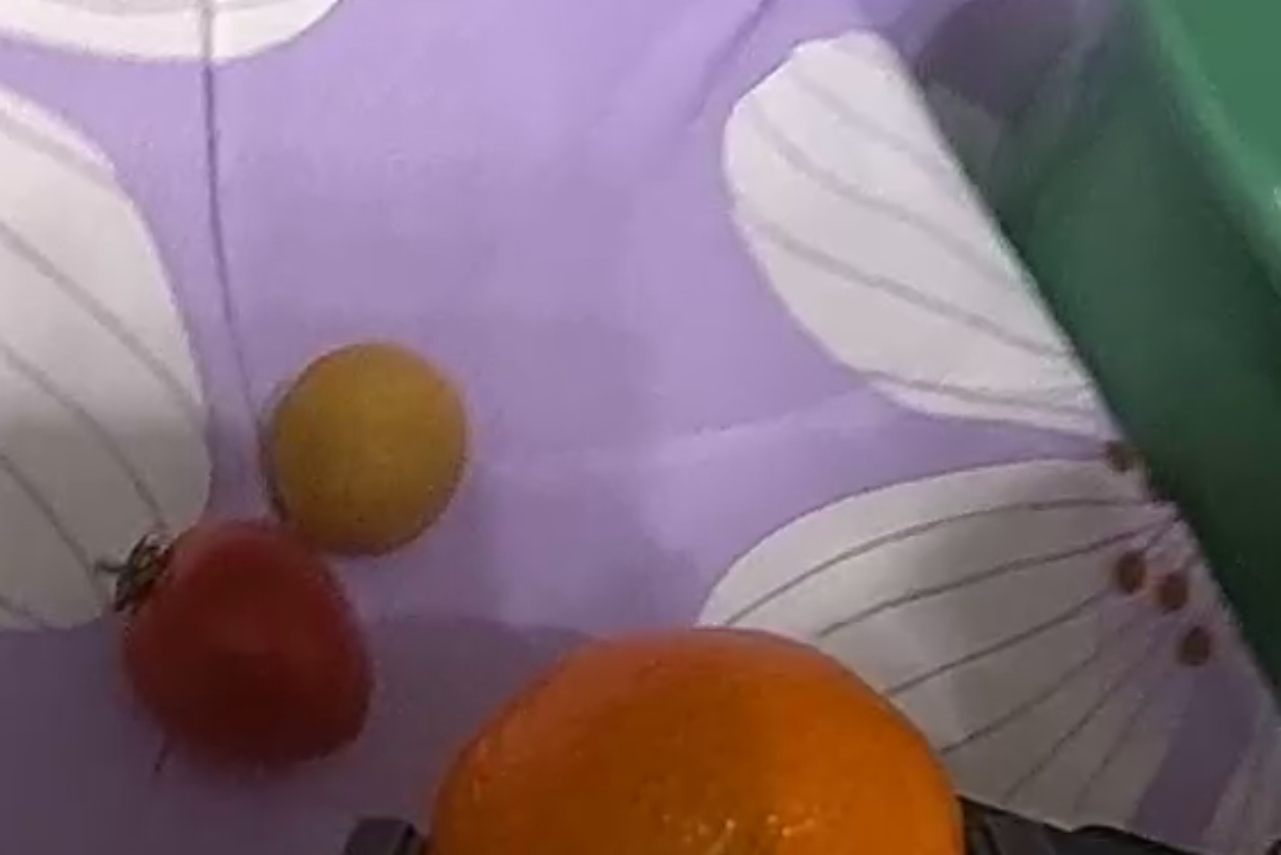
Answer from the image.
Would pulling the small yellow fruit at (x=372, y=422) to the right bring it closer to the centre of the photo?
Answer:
yes
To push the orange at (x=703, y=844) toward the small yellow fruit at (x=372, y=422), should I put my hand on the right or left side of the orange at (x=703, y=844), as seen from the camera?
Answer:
right
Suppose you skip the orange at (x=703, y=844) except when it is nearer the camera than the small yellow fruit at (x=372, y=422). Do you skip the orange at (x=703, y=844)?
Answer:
no
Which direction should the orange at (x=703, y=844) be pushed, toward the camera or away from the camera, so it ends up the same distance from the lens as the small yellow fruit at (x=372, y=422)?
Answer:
away from the camera
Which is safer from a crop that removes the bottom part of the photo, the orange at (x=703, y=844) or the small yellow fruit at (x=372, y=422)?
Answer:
the small yellow fruit
